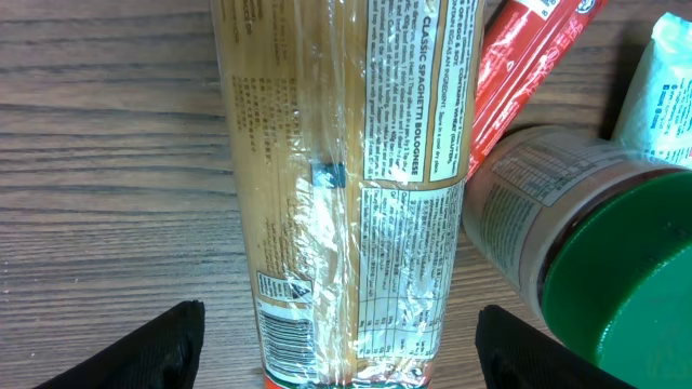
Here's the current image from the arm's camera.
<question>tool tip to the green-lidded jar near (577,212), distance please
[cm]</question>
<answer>approximately 7.4 centimeters</answer>
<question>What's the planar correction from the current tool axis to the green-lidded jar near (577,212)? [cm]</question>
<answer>right 6.8 centimeters, then up 2.4 centimeters</answer>
